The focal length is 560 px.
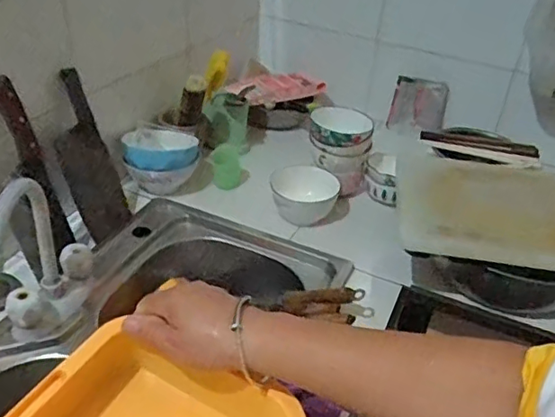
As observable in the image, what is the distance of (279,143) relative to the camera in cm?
129.0

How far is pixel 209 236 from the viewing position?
1025mm

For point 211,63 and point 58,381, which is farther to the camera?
point 211,63

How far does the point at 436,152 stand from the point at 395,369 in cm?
85.2

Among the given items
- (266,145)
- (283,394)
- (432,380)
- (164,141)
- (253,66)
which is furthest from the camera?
(253,66)

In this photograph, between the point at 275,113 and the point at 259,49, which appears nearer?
the point at 275,113

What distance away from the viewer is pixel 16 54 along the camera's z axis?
2.606ft

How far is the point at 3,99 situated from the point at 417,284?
0.675m

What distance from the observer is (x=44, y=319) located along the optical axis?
79.1 cm

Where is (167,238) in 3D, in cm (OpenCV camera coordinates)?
(-20.0, 5.4, 104.4)

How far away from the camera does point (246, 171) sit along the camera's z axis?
117.7cm

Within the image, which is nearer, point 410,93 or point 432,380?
point 432,380

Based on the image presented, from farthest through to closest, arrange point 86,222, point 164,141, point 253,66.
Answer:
1. point 253,66
2. point 164,141
3. point 86,222

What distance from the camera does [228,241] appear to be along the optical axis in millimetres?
1016

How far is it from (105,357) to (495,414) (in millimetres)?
314

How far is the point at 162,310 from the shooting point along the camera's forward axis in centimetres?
48.0

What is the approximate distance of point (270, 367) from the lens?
440 mm

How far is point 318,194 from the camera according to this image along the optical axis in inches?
42.93

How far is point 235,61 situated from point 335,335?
123.6cm

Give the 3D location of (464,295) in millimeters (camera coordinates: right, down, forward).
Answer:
(296, 138, 882)

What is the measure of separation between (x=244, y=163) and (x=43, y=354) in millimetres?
546

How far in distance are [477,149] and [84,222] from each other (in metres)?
0.768

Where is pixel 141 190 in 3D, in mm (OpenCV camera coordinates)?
(-262, -35, 1103)
